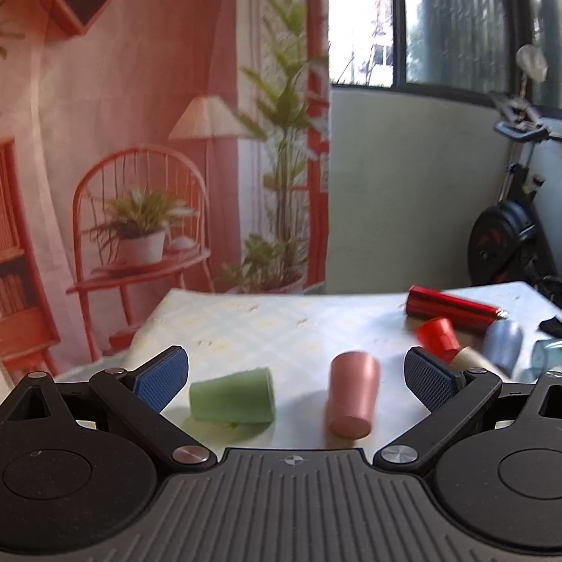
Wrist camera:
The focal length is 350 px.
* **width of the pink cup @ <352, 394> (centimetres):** 6.3
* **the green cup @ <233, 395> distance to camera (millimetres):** 399
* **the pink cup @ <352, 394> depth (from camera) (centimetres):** 40.8
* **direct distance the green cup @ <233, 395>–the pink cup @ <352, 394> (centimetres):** 14.4
